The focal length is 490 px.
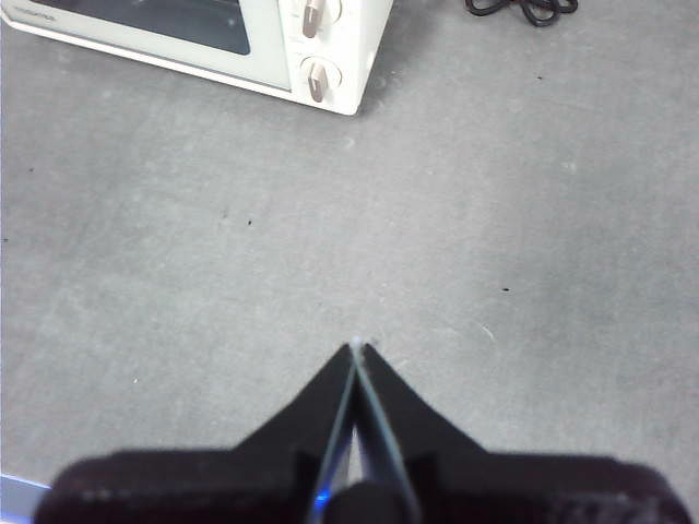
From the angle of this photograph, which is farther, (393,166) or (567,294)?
(393,166)

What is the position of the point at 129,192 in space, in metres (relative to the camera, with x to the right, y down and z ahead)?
(-0.217, -0.064, 0.469)

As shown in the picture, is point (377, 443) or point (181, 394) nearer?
point (377, 443)

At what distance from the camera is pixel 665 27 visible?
1.869 ft

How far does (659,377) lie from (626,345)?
3.8 cm

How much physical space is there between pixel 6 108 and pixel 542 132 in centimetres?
54.4

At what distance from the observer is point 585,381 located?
17.07 inches

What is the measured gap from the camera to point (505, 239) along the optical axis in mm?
473

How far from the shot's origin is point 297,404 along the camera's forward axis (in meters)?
0.093

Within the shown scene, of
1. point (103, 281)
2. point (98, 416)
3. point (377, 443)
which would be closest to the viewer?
point (377, 443)

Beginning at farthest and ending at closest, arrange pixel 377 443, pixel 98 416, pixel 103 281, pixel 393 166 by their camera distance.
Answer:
1. pixel 393 166
2. pixel 103 281
3. pixel 98 416
4. pixel 377 443

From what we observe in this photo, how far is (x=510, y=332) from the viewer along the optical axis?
0.444 metres

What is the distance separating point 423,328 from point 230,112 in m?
0.289

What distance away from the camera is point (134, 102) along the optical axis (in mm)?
501

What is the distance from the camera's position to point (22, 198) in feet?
1.512

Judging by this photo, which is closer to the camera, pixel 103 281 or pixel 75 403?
pixel 75 403

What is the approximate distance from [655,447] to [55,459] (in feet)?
1.620

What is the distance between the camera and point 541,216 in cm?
48.3

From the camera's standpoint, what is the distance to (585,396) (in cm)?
42.9

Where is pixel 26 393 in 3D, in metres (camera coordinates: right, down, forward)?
(-0.273, 0.110, 0.406)

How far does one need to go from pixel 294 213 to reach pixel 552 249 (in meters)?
0.249

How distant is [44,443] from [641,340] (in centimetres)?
51.6

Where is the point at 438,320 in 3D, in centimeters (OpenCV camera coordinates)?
(7.3, 5.4, 44.4)
